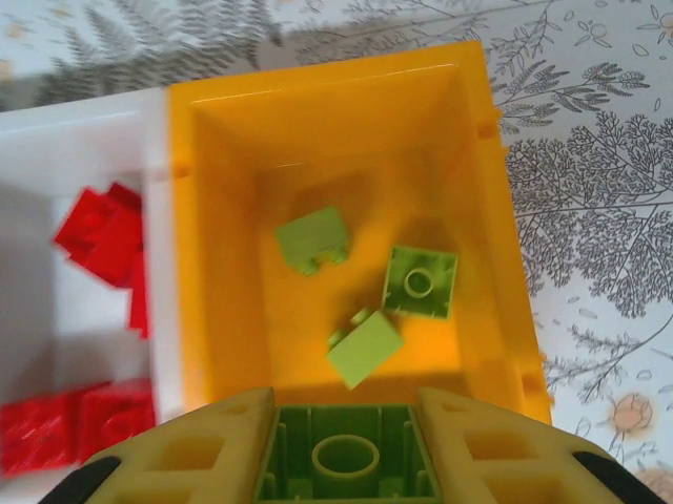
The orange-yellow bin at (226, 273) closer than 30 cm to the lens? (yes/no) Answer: Yes.
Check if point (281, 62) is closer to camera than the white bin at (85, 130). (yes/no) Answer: No.
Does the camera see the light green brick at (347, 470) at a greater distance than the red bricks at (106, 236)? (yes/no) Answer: No.
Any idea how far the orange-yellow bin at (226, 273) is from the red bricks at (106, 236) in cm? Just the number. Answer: 6.2
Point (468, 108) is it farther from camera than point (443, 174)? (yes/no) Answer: No.
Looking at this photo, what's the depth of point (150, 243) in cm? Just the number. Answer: 15.0
